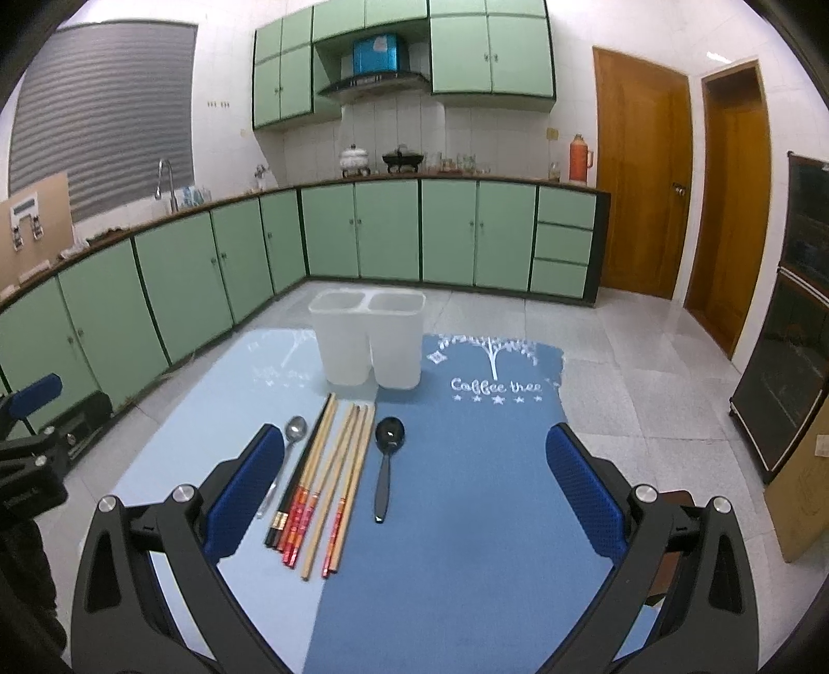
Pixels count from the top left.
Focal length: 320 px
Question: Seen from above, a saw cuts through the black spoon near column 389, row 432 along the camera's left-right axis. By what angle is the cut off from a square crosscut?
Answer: About 2 deg.

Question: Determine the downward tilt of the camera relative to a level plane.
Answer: About 29 deg.

